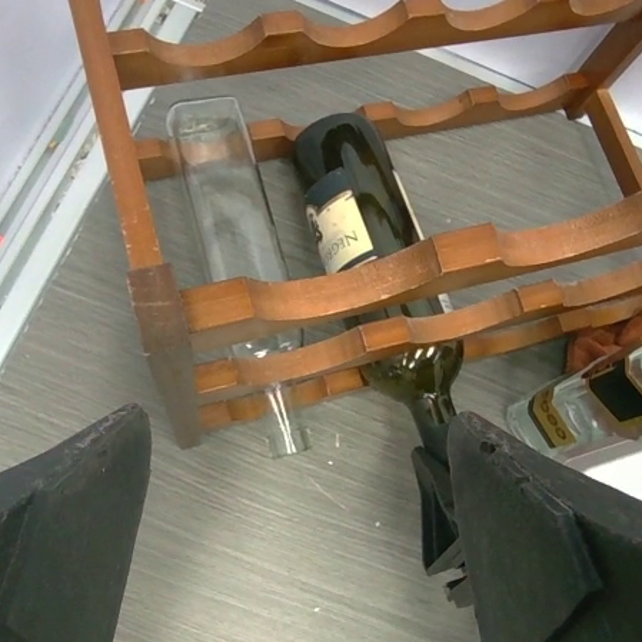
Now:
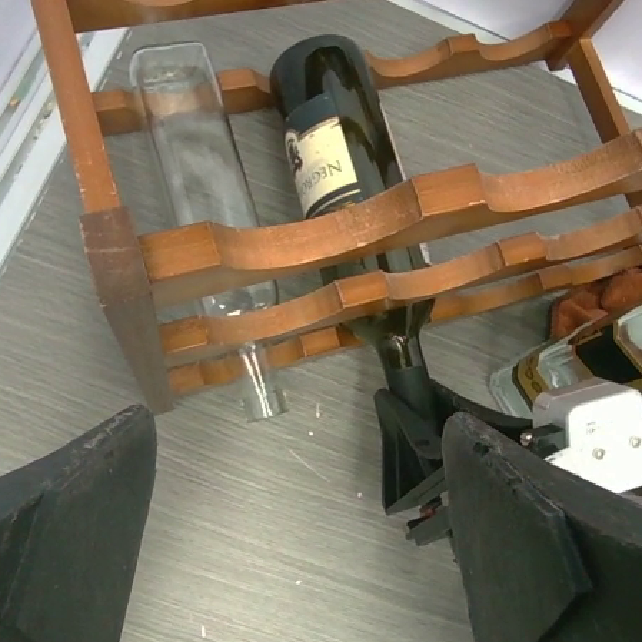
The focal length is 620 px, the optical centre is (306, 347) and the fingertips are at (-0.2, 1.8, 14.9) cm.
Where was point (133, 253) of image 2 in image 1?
[175, 307]
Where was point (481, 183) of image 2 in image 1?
[497, 241]
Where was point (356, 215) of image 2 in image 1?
[380, 269]
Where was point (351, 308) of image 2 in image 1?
[373, 351]
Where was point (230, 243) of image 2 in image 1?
[263, 297]
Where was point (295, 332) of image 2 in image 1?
[319, 373]
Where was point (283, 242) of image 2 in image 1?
[312, 294]
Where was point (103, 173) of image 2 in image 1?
[147, 231]
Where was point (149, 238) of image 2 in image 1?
[189, 292]
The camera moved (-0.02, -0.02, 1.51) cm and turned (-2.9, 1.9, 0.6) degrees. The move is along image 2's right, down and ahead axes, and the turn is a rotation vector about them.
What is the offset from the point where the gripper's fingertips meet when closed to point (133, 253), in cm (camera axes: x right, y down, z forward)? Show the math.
Match in image 1: (175, 307)
Lens distortion: too large to triangulate
Depth by eye ≈ 17.9 cm
Right of the camera = (x - centre x) · depth / focal length = (133 - 306) · 17.9 / 620 = -5.0 cm
Down from the camera = (y - centre y) · depth / focal length = (253 - 347) · 17.9 / 620 = -2.7 cm
From the fingertips = (right, down, depth) - fingertips = (-5.0, -2.7, 17.9) - (-0.2, 1.8, 14.9) = (-4.8, -4.5, 3.0) cm
If I closed now, would that point be between the fingertips? no
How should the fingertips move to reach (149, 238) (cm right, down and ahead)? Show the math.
Match in image 1: (189, 292)
Lens distortion: too large to triangulate
Depth by eye ≈ 18.8 cm
Right of the camera = (x - centre x) · depth / focal length = (149 - 306) · 18.8 / 620 = -4.8 cm
Down from the camera = (y - centre y) · depth / focal length = (238 - 347) · 18.8 / 620 = -3.3 cm
From the fingertips = (right, down, depth) - fingertips = (-4.8, -3.3, 18.8) - (-0.2, 1.8, 14.9) = (-4.6, -5.1, 3.9) cm
If I closed now, would that point be between the fingertips? no
